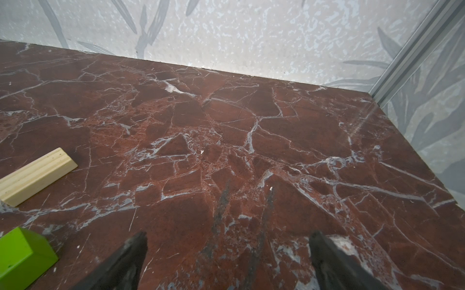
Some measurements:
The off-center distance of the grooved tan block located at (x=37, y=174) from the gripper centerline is 7.8 inches left.
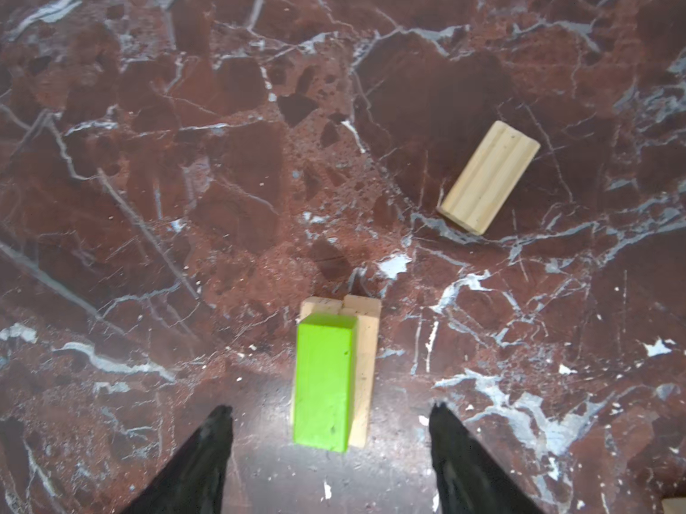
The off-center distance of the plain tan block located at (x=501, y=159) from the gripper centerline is 4.3 inches right.
